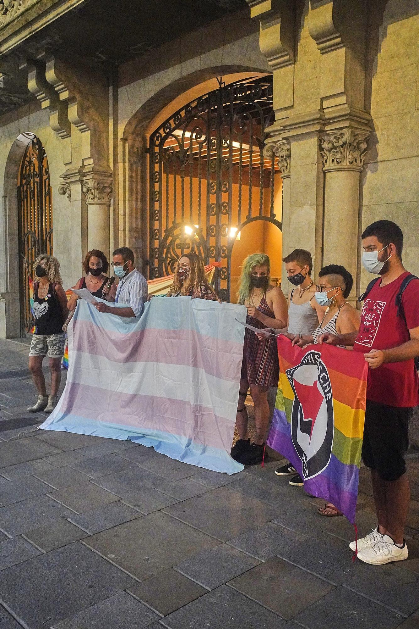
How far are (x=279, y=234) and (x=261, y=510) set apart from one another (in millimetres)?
15249

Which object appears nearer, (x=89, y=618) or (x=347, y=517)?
(x=89, y=618)

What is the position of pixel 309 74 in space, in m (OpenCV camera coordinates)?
(1.05, -2.53, 5.95)

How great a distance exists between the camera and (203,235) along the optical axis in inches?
384

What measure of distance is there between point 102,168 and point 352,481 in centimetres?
716

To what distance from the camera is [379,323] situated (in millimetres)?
3217

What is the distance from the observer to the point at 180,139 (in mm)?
10266

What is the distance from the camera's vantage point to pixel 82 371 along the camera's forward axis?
19.7 ft

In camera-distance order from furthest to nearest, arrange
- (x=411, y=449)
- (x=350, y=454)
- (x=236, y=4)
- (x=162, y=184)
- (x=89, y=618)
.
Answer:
(x=162, y=184) → (x=236, y=4) → (x=411, y=449) → (x=350, y=454) → (x=89, y=618)

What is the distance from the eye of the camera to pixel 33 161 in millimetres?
12219

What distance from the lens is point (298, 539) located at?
11.5 feet

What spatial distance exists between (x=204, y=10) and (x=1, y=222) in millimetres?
7351

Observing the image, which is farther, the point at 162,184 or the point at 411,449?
the point at 162,184

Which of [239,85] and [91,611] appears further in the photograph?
[239,85]

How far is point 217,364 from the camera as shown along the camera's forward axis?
4.86 metres

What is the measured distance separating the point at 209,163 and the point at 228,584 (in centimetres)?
638

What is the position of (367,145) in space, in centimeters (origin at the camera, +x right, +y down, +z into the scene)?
(160, -171, 573)

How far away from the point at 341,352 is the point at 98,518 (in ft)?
6.33

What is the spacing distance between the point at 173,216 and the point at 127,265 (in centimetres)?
436

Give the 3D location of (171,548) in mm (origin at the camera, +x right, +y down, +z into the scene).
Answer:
(-225, 1386, 3361)

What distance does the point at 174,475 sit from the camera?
178 inches

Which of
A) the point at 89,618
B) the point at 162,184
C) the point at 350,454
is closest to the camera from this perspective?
the point at 89,618

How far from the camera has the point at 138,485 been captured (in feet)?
14.2
